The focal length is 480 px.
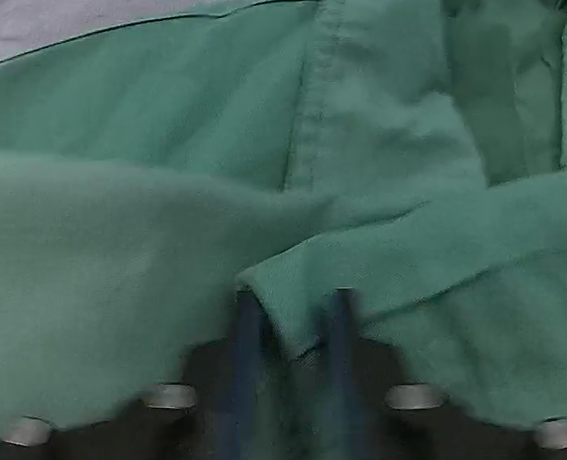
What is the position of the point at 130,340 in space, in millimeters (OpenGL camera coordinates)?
(-40, -30, -120)

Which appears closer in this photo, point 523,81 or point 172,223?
point 172,223

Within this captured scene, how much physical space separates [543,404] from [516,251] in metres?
0.05

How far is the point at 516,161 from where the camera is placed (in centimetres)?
15.7

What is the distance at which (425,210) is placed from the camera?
0.14 m

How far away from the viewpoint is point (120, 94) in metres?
0.13

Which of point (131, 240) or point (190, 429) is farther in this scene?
point (131, 240)

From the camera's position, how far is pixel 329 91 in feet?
0.47

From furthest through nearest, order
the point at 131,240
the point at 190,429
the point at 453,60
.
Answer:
the point at 453,60 > the point at 131,240 > the point at 190,429

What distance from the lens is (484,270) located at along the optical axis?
134mm

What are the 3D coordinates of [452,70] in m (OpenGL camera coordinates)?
(0.062, 0.057, -0.160)

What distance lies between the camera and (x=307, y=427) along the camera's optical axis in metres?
0.12

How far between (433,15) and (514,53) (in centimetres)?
4.4

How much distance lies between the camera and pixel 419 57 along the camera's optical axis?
0.491 feet

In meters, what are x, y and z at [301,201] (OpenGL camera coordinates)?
(0.005, 0.008, -0.137)

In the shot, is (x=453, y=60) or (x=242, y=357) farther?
(x=453, y=60)

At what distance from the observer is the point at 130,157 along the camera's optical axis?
0.13 meters

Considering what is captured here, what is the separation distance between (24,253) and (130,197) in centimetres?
3.4

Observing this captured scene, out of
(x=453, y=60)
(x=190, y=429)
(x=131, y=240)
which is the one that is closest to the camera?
(x=190, y=429)

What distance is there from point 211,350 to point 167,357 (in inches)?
1.04

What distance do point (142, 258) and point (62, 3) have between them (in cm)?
9.9

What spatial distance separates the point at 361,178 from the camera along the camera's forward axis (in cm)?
14.3

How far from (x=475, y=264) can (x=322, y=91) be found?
2.79 inches
